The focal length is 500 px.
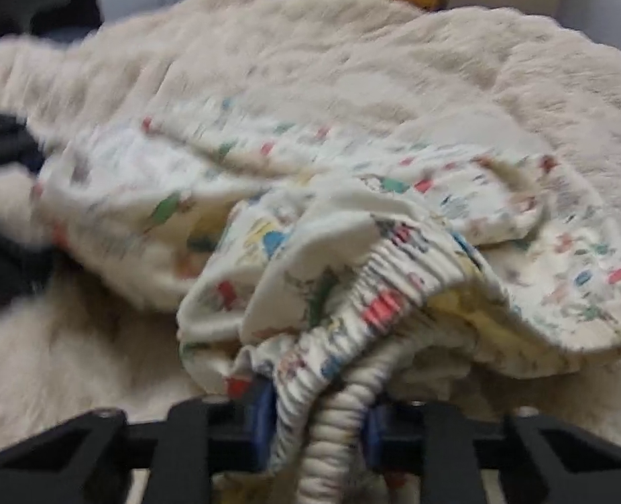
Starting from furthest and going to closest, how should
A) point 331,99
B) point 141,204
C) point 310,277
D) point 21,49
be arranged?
point 21,49, point 331,99, point 141,204, point 310,277

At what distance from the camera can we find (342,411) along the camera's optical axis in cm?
10.9

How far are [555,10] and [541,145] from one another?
111.2 cm

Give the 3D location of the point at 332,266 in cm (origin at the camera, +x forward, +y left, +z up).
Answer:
(12.0, -0.5, -0.3)

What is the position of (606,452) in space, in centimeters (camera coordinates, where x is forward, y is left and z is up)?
(7.0, -5.1, -3.4)

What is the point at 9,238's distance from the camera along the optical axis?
21.4 cm

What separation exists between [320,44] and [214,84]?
34.9 cm

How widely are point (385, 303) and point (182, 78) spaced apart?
68.7 centimetres

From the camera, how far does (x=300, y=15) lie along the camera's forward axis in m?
1.09

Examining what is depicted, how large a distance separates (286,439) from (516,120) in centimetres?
55.2

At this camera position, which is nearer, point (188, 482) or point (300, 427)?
point (188, 482)

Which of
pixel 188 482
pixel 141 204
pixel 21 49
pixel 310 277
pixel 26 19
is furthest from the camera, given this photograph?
pixel 26 19

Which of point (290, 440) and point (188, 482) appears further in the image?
point (290, 440)

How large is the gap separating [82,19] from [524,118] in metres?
2.08

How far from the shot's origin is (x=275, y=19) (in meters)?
1.06

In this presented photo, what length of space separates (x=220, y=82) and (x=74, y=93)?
259 millimetres

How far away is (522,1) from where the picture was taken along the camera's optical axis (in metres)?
1.28

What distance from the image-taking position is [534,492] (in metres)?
0.07

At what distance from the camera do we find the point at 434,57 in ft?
2.22

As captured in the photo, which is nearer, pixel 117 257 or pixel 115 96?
pixel 117 257

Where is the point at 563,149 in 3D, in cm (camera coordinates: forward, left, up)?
(47.3, -26.7, 11.0)

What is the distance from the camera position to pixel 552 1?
48.54 inches

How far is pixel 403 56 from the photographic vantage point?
0.69 m
